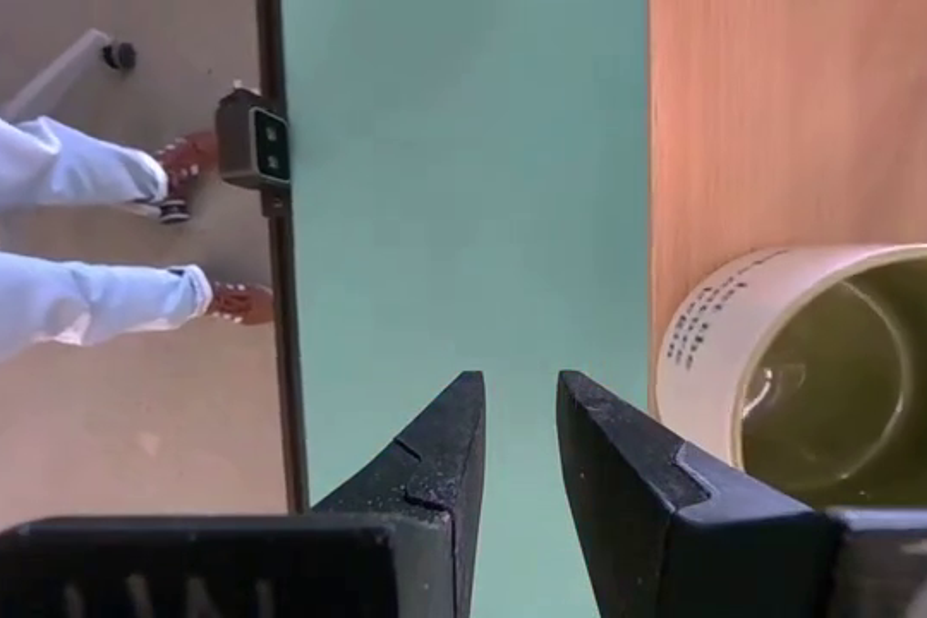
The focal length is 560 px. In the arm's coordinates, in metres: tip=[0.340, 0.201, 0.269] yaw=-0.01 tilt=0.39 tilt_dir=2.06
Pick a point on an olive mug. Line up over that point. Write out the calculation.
Olive mug: at (826, 387)
Spot straight below the gripper: (571, 327)
Error right in the picture ≈ 0.104 m
Error up in the picture ≈ -0.015 m
Picture right, in the arm's axes = (cos(yaw), sin(yaw)) = (cos(-0.01), sin(-0.01)) = (1.000, -0.010)
Picture up, in the arm's axes = (-sin(yaw), cos(yaw)) = (0.010, 1.000)
Move = error right × picture right + error up × picture up = 0.104 × (1.000, -0.010) + (-0.015) × (0.010, 1.000) = (0.104, -0.016) m
New position = tip + move = (0.340, 0.201) + (0.104, -0.016) = (0.444, 0.185) m
Length of the move = √(0.104² + (-0.016)²) = 0.105 m
Lined up already (within 0.02 m)? 0.105 ≥ 0.02, so no
